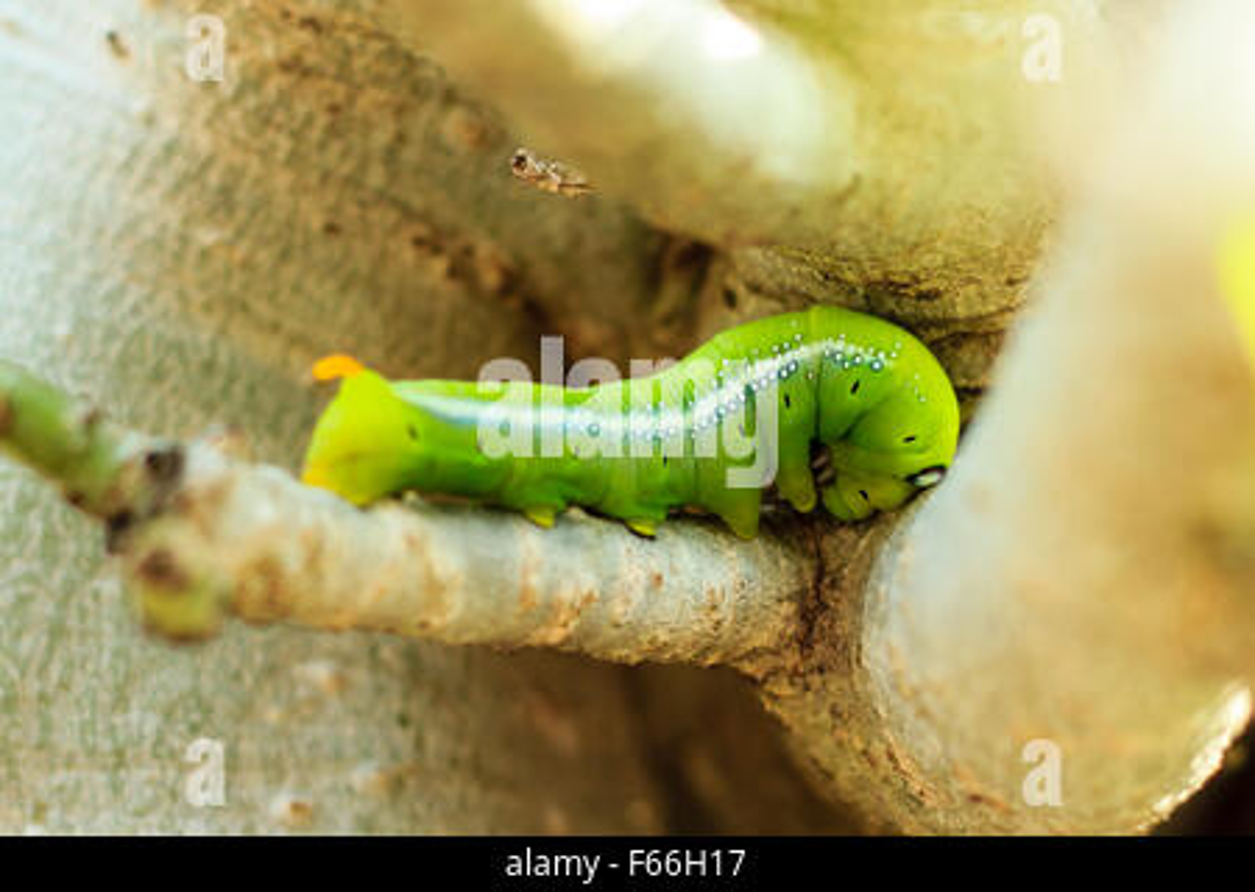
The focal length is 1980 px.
The caterpillar body segment at (x=662, y=430) is at a depth of 19.6 centimetres.
A gripper closing on the caterpillar body segment at (x=662, y=430) needs an opening of about 1.4 centimetres.
